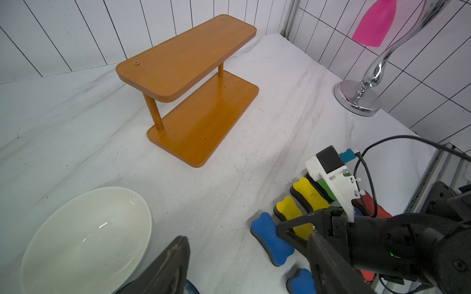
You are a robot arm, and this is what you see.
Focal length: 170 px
1. what's the side-to-side gap from the fingers to the white bowl at (85,249)
Use centimeters.
left: 22.0 centimeters
2. left or right of the jaws: the shelf blue eraser at (347,156)
right
3. Would a 3.3 centimeters advance of the TCP along its approach vector fall short of the white bowl at (85,249)?
yes
4. Please tell me the depth of the shelf blue eraser at (347,156) as seen from the camera. Use centimeters.
22.2 centimeters
